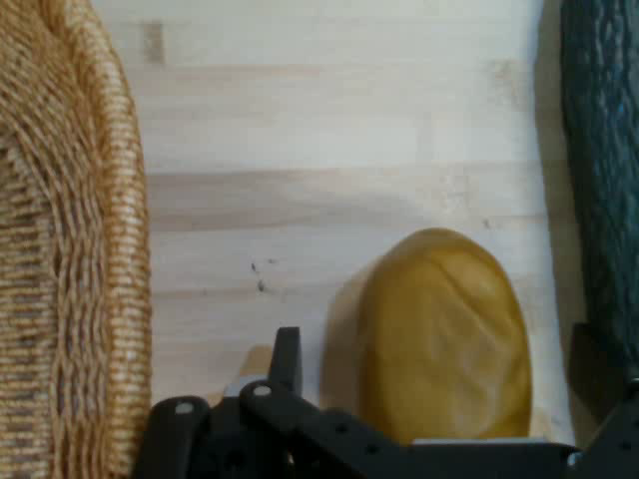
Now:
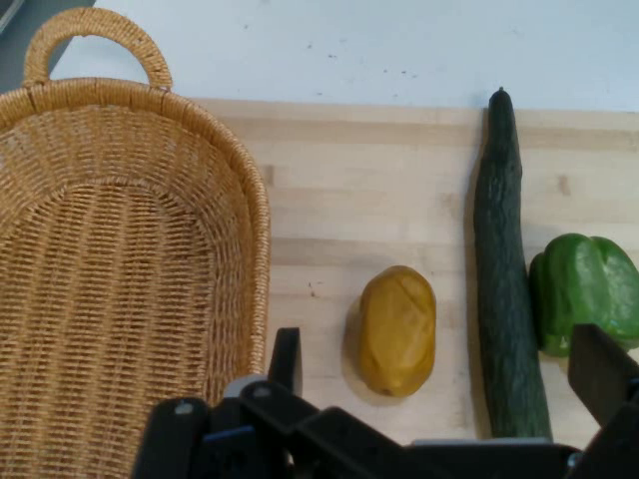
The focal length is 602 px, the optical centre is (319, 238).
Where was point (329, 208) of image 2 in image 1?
[280, 104]
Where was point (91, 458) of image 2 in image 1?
out of view
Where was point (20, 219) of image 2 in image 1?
out of view
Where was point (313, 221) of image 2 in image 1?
[249, 133]
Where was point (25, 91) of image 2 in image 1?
out of view
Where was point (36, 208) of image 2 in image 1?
out of view
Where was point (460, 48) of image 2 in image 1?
out of view
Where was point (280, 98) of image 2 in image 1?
out of view
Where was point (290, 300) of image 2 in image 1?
[216, 303]
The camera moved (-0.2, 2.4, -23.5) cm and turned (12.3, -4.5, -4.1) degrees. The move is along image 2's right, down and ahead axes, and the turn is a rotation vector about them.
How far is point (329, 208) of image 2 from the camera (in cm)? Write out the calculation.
Same point in image 1: (280, 104)
Lens distortion: small
Without the rotation = (280, 104) rotated by (-12.3, 4.5, 4.1) degrees = (333, 235)
Disparity in y = 235 − 208 = 27 px
Pixels from centre = 235 − 238 = -3 px
Depth = (focal length × move down − pixels from centre × move ahead) / disparity = (602 × 2.4 − (-3) × (-23.5)) / 27 = (1444.8 − 70.5) / 27 = 1374.3 / 27 = 50.9 cm
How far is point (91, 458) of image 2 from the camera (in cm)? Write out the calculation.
Same point in image 1: out of view, so can't triangulate
Depth ≈ 39.8 cm
